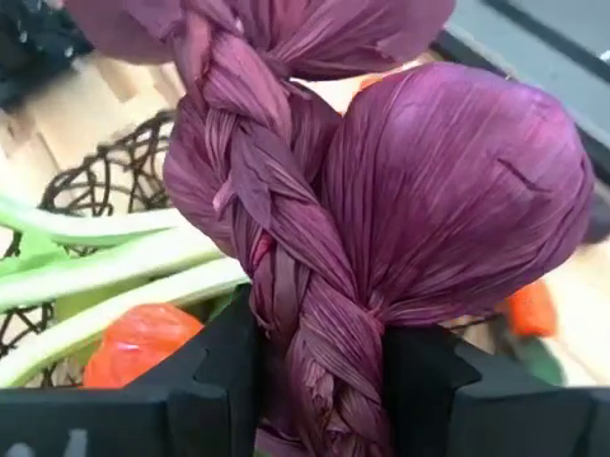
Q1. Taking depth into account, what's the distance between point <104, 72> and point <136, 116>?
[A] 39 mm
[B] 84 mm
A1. [B]

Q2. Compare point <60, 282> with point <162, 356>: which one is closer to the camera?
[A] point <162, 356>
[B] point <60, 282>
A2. [A]

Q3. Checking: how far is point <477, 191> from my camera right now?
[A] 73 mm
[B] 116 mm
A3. [A]

